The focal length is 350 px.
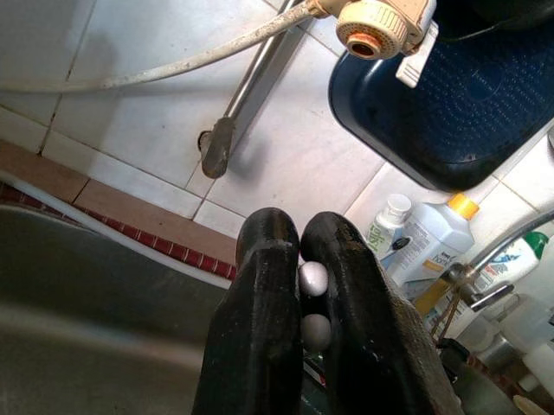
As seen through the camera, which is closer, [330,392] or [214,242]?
[330,392]

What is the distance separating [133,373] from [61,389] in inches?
3.01

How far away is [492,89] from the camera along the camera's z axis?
400 mm

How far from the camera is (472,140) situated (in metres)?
0.433

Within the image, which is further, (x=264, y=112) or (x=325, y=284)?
(x=264, y=112)

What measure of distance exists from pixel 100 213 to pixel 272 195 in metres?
0.211

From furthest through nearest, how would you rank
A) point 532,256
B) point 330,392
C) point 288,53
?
point 532,256 > point 288,53 > point 330,392

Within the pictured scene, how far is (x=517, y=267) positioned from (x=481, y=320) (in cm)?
11.5

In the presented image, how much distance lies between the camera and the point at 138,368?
428 mm

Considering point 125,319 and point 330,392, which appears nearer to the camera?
point 330,392

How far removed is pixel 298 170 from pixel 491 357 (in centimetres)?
53.0

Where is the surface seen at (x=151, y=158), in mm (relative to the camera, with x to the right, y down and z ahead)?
(-154, -58, 419)

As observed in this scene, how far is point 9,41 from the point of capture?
336 mm

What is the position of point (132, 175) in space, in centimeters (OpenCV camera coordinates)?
(-18.1, -3.9, 42.5)

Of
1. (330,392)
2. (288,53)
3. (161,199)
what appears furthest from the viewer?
(161,199)

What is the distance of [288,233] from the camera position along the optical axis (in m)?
0.088

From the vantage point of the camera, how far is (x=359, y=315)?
61mm

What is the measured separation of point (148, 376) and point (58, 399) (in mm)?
97

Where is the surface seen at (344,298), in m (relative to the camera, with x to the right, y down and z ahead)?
(0.012, 0.017, 0.064)

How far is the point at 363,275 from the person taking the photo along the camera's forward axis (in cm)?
6.8

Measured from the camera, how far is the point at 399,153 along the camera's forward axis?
43.4 centimetres

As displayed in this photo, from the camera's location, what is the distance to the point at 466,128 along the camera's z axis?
424 mm

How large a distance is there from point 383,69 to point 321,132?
0.107 metres
